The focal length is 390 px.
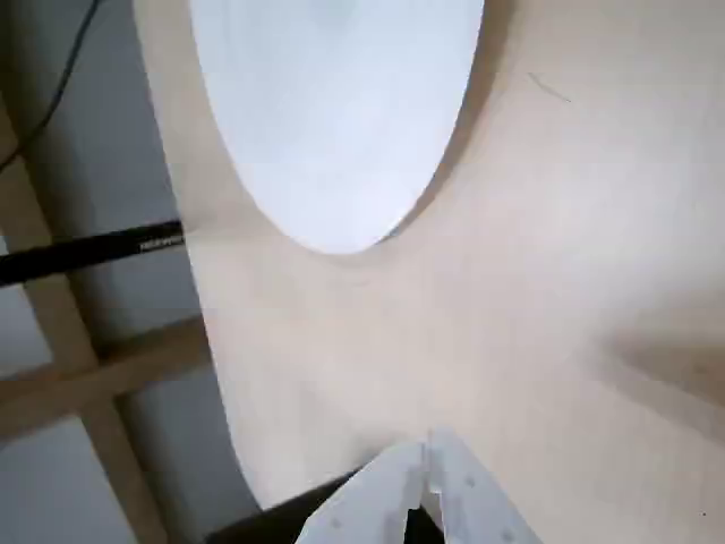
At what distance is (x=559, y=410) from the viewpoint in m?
0.123

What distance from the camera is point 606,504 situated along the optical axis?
4.73 inches

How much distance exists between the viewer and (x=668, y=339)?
0.097m

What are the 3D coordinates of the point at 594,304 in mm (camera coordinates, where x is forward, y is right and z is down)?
(107, 71, 2)

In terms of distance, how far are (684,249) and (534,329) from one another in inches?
1.66

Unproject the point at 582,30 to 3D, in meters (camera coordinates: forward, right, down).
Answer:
(0.092, 0.059, -0.063)

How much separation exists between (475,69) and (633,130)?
4.5 centimetres

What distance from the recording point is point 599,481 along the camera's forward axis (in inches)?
4.71

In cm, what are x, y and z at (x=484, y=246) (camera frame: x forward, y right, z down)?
(12.6, 4.9, -1.6)

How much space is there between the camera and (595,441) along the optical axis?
117 millimetres

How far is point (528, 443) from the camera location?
0.441 ft

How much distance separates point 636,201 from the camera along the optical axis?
0.094 metres

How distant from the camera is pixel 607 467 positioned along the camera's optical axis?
11.7 cm

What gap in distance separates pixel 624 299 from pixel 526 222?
1.25 inches

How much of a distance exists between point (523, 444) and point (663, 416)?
44 mm

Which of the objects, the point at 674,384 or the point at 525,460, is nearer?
the point at 674,384

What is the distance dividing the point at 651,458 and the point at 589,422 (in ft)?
0.055

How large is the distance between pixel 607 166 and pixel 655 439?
2.89 inches

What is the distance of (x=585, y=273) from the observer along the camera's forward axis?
10.6 cm

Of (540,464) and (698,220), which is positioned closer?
(698,220)

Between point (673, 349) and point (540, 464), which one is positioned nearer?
point (673, 349)
